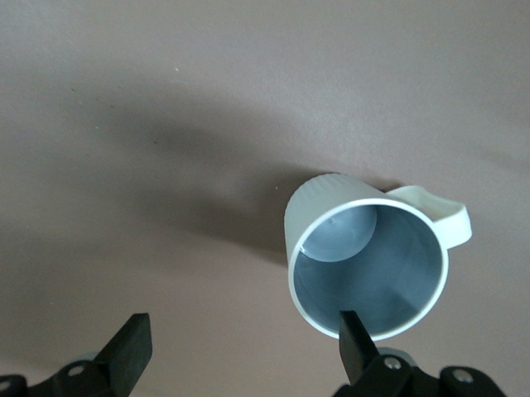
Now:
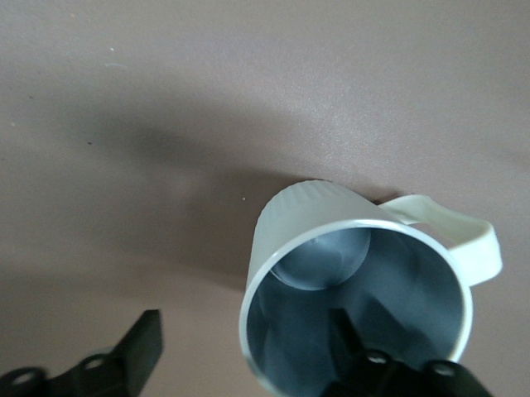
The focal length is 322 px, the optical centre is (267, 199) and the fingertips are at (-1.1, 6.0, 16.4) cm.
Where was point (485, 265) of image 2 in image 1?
[459, 233]
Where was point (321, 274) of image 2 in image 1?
[337, 247]
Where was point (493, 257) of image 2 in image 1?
[465, 227]
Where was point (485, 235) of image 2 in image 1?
[460, 212]
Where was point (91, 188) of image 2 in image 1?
[154, 178]
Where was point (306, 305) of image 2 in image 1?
[329, 273]
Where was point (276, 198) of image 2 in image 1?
[303, 187]
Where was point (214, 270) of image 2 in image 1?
[252, 245]
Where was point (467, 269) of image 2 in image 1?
[446, 236]
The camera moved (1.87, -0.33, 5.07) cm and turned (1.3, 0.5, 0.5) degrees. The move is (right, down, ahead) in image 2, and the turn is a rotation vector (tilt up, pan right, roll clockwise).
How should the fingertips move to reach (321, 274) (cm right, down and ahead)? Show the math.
Match in image 1: (337, 247)
Lens distortion: small
Corrected for the turn = (337, 247) rotated by (-1.3, -0.5, -0.5) degrees = (335, 254)
Disparity in y = 254 - 274 = -20 px
Pixels from centre = 254 - 199 = 55 px
Depth = (focal length * move down - pixels from centre * move ahead) / disparity = (322 * (-0.33) - 55 * 5.07) / (-20) = (-106.26 - 278.85) / (-20) = -385.11 / (-20) = 19.3 cm
Right of the camera = (x - centre x) * depth / focal length = (321 - 267) * 19.3 / 322 = 3.2 cm
Down from the camera = (y - centre y) * depth / focal length = (274 - 199) * 19.3 / 322 = 4.5 cm
Offset = (right, down, depth) - fingertips = (3.2, 4.5, 19.3) - (-1.1, 6.0, 16.4) = (4.3, -1.5, 2.9) cm
Is that point where the fingertips would close? no
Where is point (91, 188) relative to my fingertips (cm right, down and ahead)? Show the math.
Match in image 1: (154, 178)
Lens distortion: small
Corrected for the turn = (154, 178) rotated by (-1.3, -0.5, -0.5) degrees = (151, 186)
Disparity in x = 151 - 91 = 60 px
Pixels from centre = 151 - 267 = -116 px
Depth = (focal length * move right - pixels from centre * move ahead) / disparity = (322 * 1.87 - (-116) * 5.07) / 60 = (602.14 - (-588.12)) / 60 = 1190.26 / 60 = 19.8 cm
Right of the camera = (x - centre x) * depth / focal length = (91 - 267) * 19.8 / 322 = -10.8 cm
Down from the camera = (y - centre y) * depth / focal length = (188 - 199) * 19.8 / 322 = -0.7 cm
Offset = (right, down, depth) - fingertips = (-10.8, -0.7, 19.8) - (-1.1, 6.0, 16.4) = (-9.7, -6.7, 3.4) cm
Is that point where the fingertips would close? no
